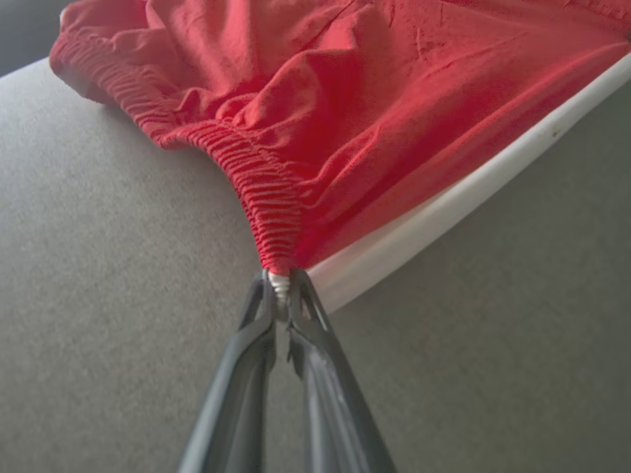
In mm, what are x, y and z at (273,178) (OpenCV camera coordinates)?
(-14, -20, 110)

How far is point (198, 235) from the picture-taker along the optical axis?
139 millimetres

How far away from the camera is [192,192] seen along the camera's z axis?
5.90 inches

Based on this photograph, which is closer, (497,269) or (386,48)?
(497,269)

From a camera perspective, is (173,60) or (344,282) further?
(173,60)

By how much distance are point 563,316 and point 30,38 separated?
0.51 metres

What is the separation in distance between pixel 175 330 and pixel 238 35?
0.494ft

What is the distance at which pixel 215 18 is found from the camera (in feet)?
0.58

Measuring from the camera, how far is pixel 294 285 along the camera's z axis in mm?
94

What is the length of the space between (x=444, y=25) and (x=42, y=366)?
0.911ft

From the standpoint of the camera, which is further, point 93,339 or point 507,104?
point 507,104

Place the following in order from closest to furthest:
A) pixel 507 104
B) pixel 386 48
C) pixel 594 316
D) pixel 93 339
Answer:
pixel 93 339, pixel 594 316, pixel 507 104, pixel 386 48

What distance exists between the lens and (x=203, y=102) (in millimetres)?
138

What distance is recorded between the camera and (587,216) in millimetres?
170

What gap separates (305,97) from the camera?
0.14 meters

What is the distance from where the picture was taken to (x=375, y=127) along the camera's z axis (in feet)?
0.47

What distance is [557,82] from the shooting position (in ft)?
0.58

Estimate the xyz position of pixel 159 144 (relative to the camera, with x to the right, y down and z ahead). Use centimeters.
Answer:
(-6.3, -3.7, 12.5)

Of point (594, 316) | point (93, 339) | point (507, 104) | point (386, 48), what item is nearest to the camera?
point (93, 339)

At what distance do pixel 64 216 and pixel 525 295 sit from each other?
0.21 m

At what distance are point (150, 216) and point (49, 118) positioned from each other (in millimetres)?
105

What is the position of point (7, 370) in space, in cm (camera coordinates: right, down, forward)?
(-11.6, 5.0, 10.4)

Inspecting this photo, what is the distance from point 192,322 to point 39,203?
0.334ft
